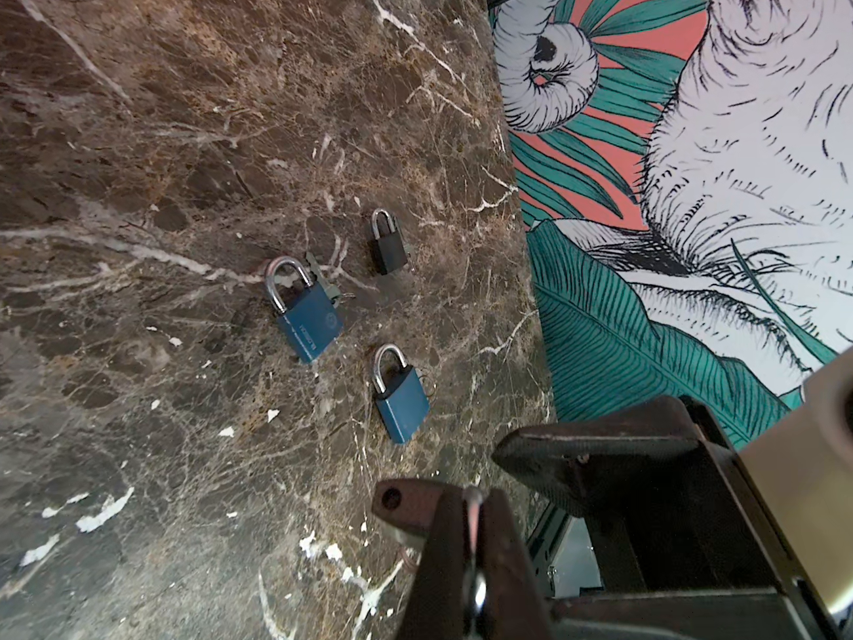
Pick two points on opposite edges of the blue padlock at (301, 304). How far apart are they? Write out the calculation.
Physical size ≈ 3.4 cm
Edge pixels: (276, 319), (326, 292)
Size in pixels = √((326 - 276)² + (319 - 292)²) = 57 px
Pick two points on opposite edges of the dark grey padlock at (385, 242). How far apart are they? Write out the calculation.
Physical size ≈ 5.2 cm
Edge pixels: (377, 209), (393, 271)
Size in pixels = √((393 - 377)² + (271 - 209)²) = 64 px
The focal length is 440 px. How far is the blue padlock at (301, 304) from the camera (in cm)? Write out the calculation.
Depth = focal length · physical size / size in pixels = 440 · 3.4 / 57 = 26.2 cm
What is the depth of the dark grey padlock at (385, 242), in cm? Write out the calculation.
Depth = focal length · physical size / size in pixels = 440 · 5.2 / 64 = 35.8 cm
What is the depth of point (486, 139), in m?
0.599
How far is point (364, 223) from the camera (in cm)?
36.5
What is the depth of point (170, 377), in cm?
22.1
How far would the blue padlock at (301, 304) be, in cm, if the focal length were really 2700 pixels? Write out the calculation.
Depth = focal length · physical size / size in pixels = 2700 · 3.4 / 57 = 161.1 cm
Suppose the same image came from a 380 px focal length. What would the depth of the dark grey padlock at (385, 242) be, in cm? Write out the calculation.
Depth = focal length · physical size / size in pixels = 380 · 5.2 / 64 = 30.9 cm
